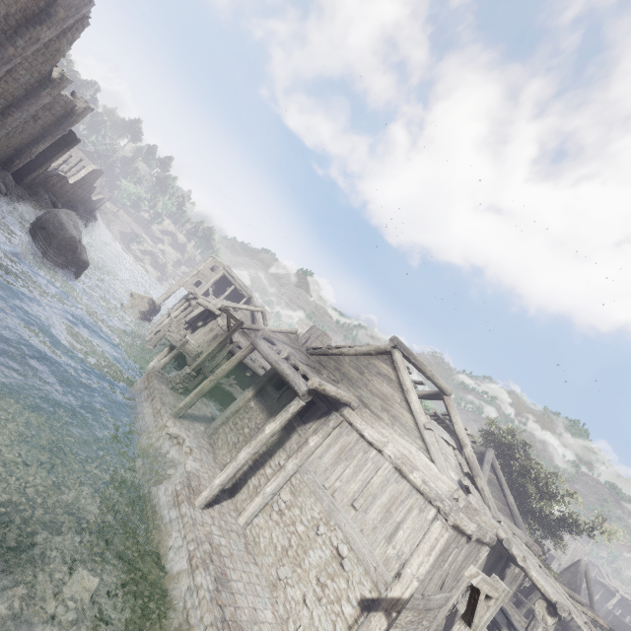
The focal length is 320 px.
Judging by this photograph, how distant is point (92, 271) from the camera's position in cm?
3153

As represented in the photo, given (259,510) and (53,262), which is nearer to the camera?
(259,510)

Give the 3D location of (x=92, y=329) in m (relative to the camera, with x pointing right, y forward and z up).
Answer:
(-13.35, 18.86, -0.85)

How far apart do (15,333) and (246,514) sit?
37.2 feet

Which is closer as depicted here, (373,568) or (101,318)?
(373,568)

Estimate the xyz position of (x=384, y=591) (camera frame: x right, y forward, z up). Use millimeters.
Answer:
(1739, 8008, -6994)

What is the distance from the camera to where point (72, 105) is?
87.1 feet

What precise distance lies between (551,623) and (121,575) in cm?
1245

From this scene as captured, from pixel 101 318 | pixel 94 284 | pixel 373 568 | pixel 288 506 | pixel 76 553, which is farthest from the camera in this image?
pixel 94 284

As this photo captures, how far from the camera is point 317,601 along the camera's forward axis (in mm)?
8586

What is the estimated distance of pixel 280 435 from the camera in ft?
41.7

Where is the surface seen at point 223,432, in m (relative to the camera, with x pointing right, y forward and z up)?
(-4.25, 14.56, -5.39)

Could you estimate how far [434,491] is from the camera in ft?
28.7

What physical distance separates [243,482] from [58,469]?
19.7ft

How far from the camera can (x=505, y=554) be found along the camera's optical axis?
1295 centimetres

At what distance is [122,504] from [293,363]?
22.2ft

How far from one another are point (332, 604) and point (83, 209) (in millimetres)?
62217

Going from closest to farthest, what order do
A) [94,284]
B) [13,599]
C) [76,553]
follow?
[13,599] → [76,553] → [94,284]

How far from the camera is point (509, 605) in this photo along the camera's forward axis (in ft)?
55.4

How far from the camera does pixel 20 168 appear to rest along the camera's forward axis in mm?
30281

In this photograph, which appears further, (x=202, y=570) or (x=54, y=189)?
(x=54, y=189)

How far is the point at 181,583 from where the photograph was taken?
773 cm

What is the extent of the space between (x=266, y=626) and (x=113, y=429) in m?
8.45
